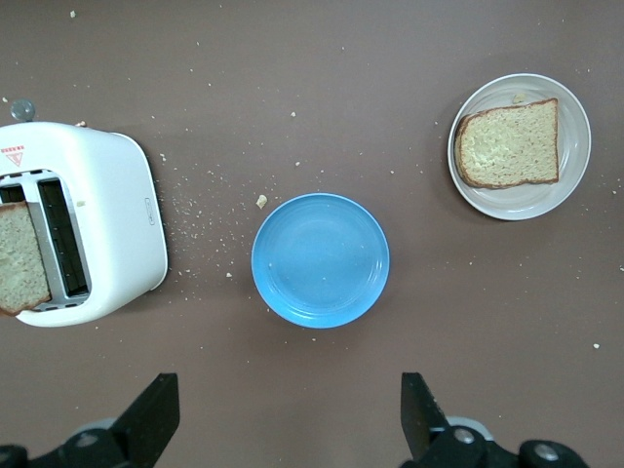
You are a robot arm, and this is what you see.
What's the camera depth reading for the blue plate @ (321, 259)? 0.560 m
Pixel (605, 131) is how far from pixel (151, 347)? 0.748 m
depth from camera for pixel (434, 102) 0.532 m
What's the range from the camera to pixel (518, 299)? 0.572 m
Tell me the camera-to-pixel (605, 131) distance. 0.535 m
